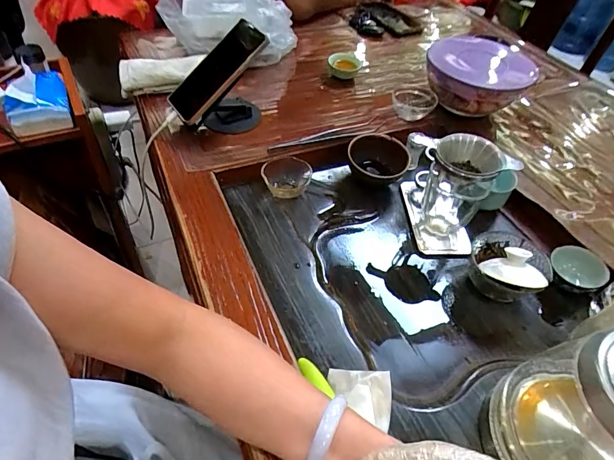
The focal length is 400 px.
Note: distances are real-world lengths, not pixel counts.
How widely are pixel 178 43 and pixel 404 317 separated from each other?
0.623m

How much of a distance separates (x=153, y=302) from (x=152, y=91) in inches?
17.87

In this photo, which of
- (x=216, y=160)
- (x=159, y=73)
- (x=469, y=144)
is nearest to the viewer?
(x=469, y=144)

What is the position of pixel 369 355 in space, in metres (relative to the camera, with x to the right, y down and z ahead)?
(0.067, 0.136, 0.434)

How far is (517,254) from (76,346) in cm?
44.3

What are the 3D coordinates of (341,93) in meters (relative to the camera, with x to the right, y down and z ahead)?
(0.061, -0.245, 0.712)

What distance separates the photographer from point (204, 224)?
18.95 inches

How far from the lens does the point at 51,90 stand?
738mm

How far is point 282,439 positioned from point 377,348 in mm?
172

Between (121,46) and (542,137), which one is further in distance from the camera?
(121,46)

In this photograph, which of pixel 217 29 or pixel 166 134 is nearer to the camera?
pixel 166 134

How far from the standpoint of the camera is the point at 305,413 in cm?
30.1

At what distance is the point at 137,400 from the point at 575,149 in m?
0.726

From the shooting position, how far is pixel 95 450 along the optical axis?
1.217 ft

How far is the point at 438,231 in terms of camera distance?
1.815 ft

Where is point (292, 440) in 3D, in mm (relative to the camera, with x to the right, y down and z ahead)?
(-12, 158, 296)

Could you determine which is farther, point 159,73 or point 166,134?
point 159,73

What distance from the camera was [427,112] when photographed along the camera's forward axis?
2.086 ft

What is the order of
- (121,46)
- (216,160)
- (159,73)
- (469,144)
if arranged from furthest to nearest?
(121,46) → (159,73) → (216,160) → (469,144)

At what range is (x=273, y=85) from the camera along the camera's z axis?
27.57 inches

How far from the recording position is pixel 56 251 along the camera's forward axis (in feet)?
0.865

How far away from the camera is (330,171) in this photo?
61.3 centimetres

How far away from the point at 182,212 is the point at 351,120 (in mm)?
317
